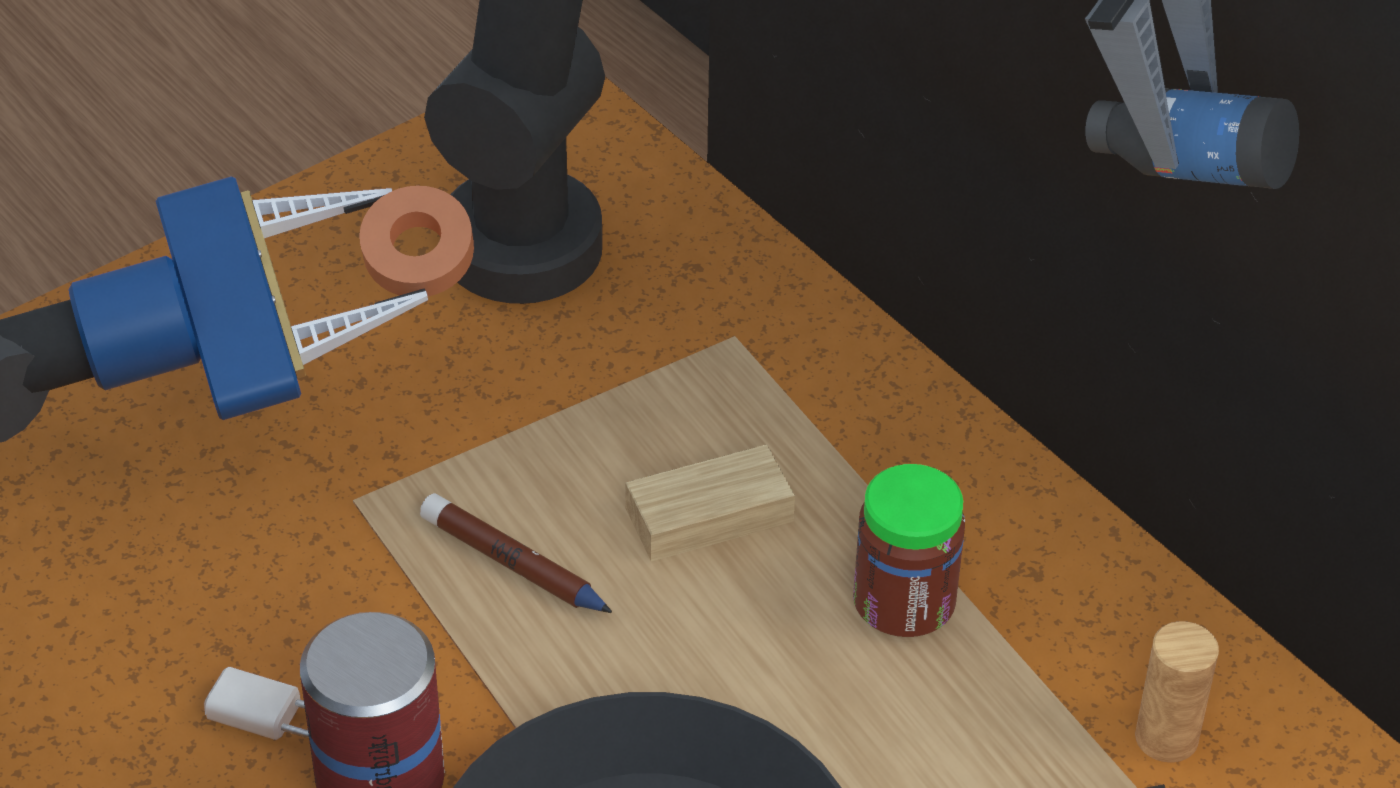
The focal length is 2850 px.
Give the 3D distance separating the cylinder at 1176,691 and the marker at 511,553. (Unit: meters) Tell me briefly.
About 0.41 meters apart.
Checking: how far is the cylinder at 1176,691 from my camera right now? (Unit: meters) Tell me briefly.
1.61 meters.
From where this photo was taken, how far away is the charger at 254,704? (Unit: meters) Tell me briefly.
Approximately 1.66 meters.
